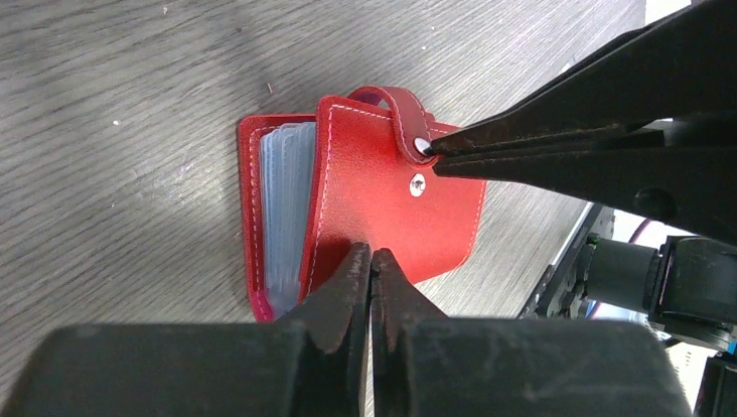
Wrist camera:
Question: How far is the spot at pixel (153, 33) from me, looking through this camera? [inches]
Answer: 4.5 inches

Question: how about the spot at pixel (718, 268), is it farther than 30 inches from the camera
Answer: nope

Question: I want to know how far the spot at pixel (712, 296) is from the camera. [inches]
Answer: 13.1 inches

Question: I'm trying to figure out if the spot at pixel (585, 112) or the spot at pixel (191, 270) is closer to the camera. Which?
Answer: the spot at pixel (585, 112)

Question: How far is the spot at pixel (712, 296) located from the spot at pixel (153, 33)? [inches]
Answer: 16.1 inches

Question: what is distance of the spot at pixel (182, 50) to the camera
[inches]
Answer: 4.7 inches

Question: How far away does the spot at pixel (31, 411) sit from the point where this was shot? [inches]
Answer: 1.2 inches

